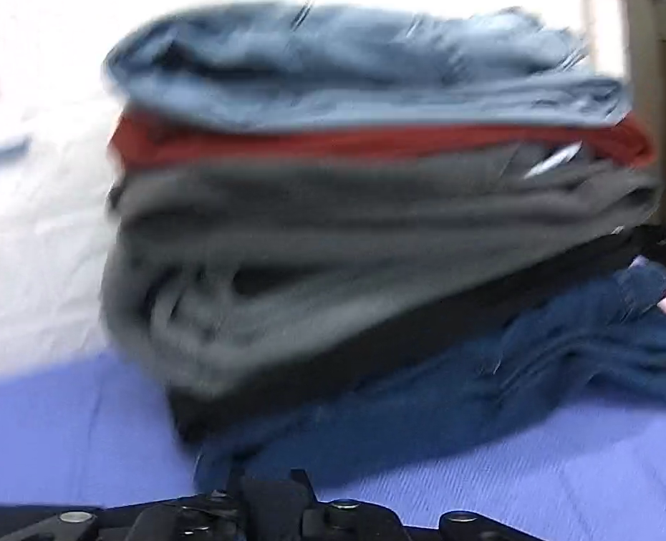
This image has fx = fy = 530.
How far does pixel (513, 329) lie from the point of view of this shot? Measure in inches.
Approx. 9.3 in
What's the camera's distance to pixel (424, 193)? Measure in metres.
Approx. 0.202 m
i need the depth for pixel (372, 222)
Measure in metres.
Approx. 0.201 m
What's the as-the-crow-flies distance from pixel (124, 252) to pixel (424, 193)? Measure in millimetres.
Approx. 115 mm
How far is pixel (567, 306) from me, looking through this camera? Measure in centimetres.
Approx. 24.3 cm
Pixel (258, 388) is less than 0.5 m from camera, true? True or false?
True
